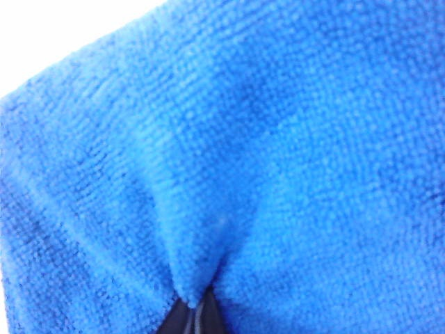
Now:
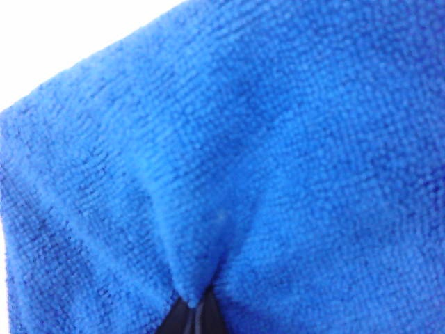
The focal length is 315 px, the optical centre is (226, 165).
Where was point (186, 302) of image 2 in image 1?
moved
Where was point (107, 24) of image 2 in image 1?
out of view
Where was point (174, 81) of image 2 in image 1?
moved
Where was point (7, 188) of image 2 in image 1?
out of view
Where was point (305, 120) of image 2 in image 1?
moved
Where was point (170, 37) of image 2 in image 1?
moved
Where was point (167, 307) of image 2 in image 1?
moved
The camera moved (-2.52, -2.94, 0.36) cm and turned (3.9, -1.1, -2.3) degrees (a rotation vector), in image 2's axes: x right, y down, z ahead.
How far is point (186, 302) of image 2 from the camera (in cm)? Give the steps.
Same point in image 1: it moved, so can't triangulate
Estimated depth: about 8.5 cm
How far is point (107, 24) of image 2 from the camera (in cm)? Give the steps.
Same point in image 1: out of view, so can't triangulate
Estimated depth: about 11.6 cm
